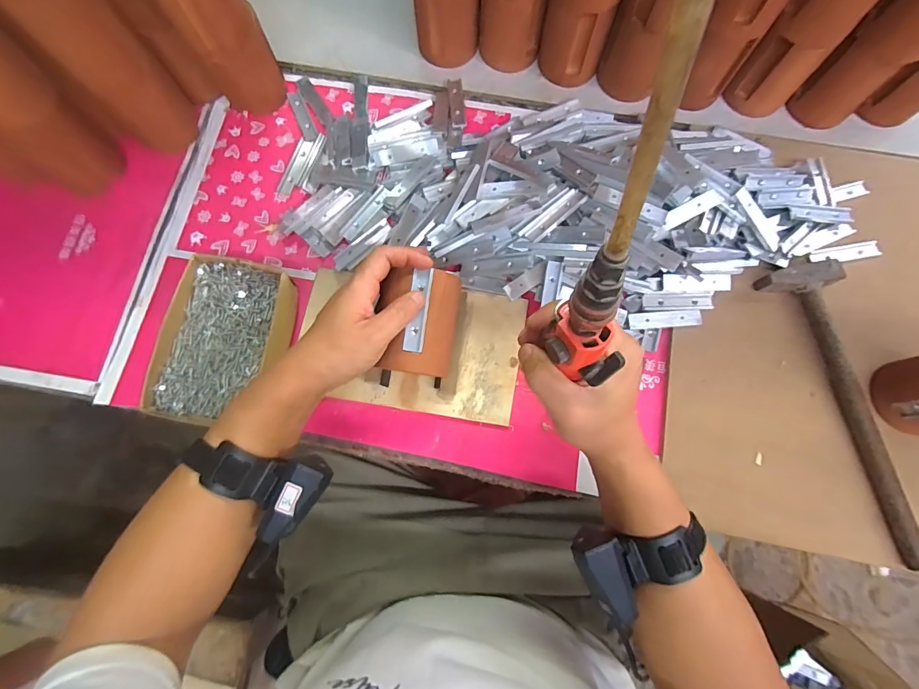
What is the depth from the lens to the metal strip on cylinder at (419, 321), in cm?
39.7
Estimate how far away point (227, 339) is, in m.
0.433
